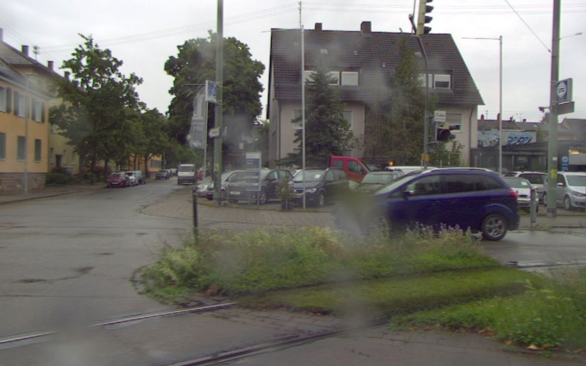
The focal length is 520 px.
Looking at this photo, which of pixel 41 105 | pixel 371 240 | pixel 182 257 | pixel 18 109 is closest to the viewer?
pixel 182 257

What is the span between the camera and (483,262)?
8.38 metres

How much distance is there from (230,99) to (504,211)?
83.8 ft

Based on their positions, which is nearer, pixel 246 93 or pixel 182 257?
pixel 182 257

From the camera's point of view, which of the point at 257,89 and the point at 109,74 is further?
the point at 109,74

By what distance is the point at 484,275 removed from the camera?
716cm

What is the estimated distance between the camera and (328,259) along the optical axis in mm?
7645

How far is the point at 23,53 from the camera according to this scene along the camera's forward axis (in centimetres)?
4271

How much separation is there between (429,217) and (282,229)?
4.89 metres

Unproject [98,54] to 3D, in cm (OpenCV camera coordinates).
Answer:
(-1605, -1023, 4218)

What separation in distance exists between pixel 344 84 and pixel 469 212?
2948 cm

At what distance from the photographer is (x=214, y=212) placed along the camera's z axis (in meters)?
18.1

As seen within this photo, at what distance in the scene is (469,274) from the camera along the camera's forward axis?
7.27 metres

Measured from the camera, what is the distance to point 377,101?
4106 cm

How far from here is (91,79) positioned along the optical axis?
147 ft

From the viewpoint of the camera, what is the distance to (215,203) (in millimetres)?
21415

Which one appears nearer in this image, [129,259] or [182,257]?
[182,257]

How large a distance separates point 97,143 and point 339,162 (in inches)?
1071

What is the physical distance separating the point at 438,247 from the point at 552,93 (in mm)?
14279

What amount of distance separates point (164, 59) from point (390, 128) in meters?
18.9

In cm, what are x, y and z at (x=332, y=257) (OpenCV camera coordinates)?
(57, 105, 772)

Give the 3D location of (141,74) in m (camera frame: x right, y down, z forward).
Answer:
(-13.52, -9.24, 45.61)

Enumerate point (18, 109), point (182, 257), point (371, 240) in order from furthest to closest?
1. point (18, 109)
2. point (371, 240)
3. point (182, 257)
